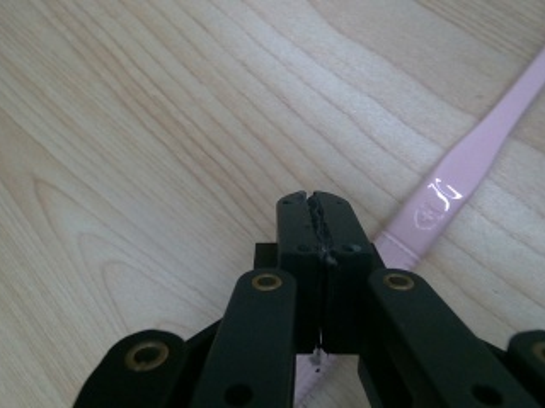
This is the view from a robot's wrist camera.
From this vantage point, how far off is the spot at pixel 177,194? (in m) 0.126 meters.
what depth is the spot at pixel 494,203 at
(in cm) 9.9 centimeters.
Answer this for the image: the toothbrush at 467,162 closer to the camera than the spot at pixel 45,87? Yes.
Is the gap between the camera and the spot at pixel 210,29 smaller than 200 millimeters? Yes.
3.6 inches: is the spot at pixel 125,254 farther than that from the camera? Yes.
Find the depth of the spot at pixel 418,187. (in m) 0.105 meters.
